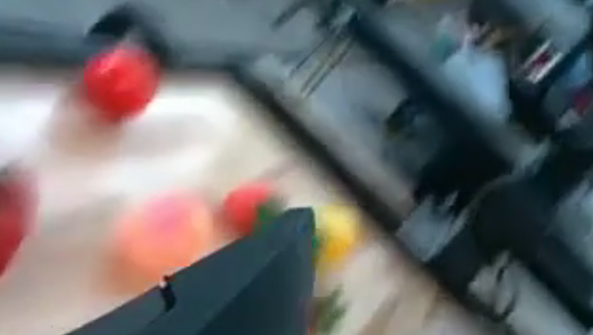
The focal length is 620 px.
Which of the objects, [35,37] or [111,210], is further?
[35,37]

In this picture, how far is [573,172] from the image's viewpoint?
2.065 feet

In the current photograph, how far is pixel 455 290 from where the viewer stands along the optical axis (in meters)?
0.698

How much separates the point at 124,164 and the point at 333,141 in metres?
0.346

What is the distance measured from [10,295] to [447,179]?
59.5 centimetres

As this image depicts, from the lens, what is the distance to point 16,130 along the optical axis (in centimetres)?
42.9

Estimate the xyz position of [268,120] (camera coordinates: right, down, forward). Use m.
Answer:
(-0.028, -0.054, 0.728)

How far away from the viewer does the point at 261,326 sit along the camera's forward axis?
0.083 m

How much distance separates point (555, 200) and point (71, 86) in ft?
1.579

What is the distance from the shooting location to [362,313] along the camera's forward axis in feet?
1.736

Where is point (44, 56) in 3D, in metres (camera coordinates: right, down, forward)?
(-0.186, -0.086, 0.508)

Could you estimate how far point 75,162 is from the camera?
0.441m

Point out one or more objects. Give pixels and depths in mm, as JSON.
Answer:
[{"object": "produce", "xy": [337, 233], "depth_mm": 541}]

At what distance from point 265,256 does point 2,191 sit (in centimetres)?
29.2

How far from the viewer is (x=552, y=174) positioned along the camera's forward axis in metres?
0.640

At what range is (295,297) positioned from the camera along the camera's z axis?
0.316ft
